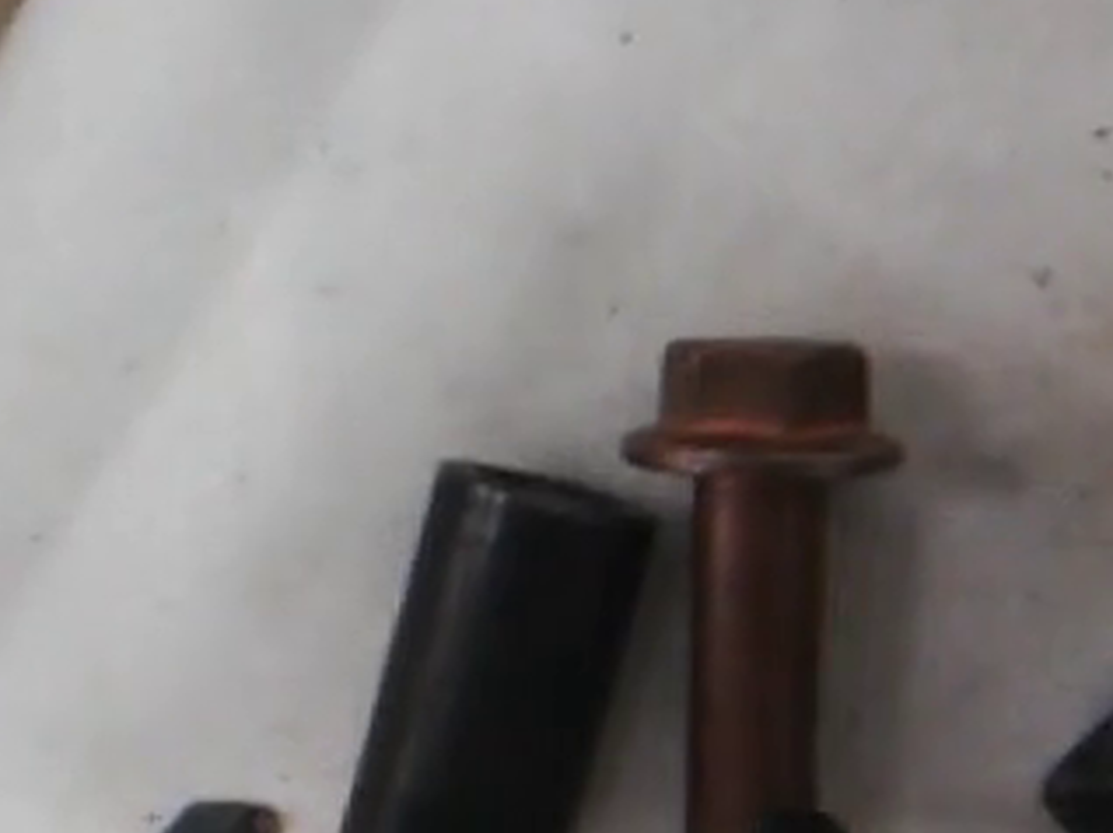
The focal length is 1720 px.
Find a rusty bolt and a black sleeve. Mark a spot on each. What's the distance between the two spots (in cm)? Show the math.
Rusty bolt: pixel (757, 712), depth ≈ 12.5 cm
Black sleeve: pixel (495, 698), depth ≈ 12.7 cm
Difference across the image ≈ 1.9 cm
Depth difference = 12.7 − 12.5 = 0.2 cm
Distance = √(difference across the image² + depth difference²) = √(1.9² + 0.2²) = 1.9 cm
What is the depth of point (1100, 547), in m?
0.129
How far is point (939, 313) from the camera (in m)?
0.131
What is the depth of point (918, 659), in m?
0.133
